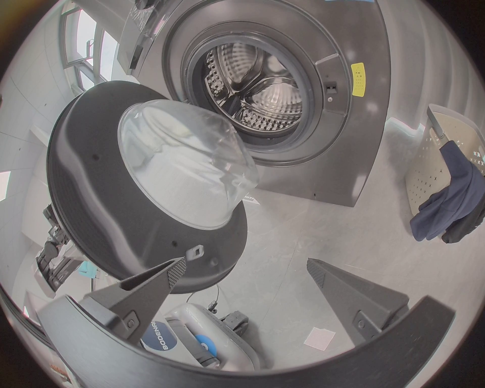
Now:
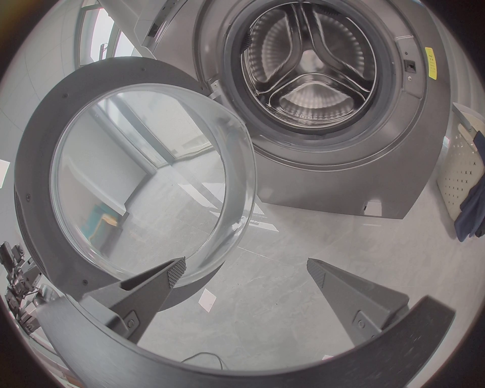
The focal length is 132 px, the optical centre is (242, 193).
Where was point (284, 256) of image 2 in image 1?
[253, 227]
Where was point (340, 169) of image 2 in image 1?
[285, 166]
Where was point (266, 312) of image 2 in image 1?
[237, 269]
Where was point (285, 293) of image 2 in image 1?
[251, 255]
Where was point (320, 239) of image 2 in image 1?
[280, 216]
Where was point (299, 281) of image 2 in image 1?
[262, 247]
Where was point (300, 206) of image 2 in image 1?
[267, 188]
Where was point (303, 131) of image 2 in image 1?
[258, 135]
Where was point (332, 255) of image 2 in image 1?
[287, 229]
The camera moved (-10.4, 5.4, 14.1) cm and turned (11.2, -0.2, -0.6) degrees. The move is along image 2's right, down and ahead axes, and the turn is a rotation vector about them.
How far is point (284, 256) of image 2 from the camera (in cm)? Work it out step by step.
In image 1: (253, 227)
Lens distortion: too large to triangulate
Estimated depth ≈ 45.2 cm
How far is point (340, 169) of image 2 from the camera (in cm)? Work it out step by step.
In image 1: (285, 166)
Lens distortion: too large to triangulate
Estimated depth ≈ 28.2 cm
